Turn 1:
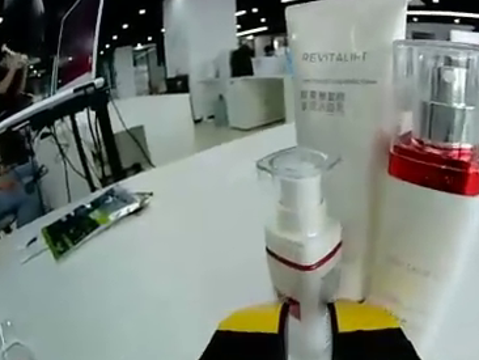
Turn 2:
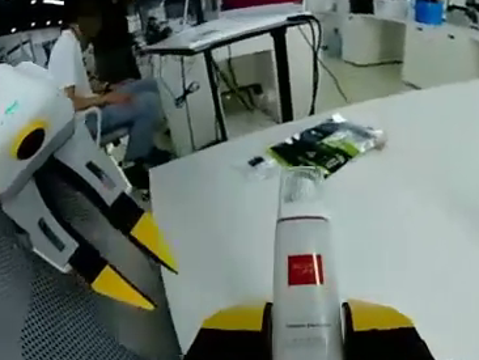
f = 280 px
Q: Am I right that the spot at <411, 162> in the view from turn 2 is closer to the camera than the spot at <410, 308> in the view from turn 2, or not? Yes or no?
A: No.
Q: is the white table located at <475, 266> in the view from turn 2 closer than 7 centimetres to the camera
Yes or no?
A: No.
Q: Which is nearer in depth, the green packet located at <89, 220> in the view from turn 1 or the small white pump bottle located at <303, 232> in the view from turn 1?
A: The small white pump bottle.
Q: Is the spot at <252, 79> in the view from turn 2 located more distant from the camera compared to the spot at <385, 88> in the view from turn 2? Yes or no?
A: No.
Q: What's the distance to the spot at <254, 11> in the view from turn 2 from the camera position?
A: ~54.9 centimetres.
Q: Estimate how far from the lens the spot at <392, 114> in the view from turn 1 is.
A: ~8.9 centimetres.
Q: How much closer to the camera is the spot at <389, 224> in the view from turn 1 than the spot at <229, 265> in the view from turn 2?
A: 16.8 centimetres.
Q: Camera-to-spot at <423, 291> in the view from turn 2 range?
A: ~17.9 centimetres.
